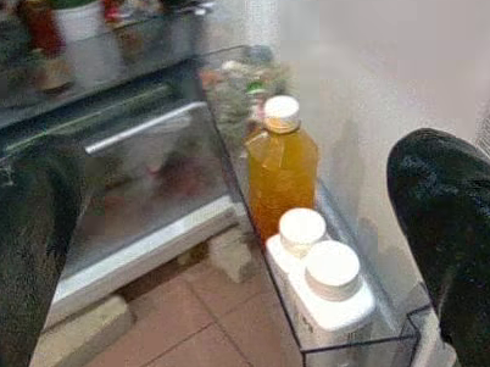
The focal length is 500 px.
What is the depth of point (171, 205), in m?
0.888
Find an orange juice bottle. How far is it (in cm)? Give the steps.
Pixel: (282, 165)
Opposite edges: (247, 170), (317, 166)
Size in the image = √((317 - 247)² + (170 - 166)²) = 70 px
Actual size ≈ 6.4 cm
Depth = focal length × actual size / size in the image = 500 × 6.4 / 70 = 45.7 cm
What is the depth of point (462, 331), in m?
0.074
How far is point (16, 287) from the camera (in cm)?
6.8
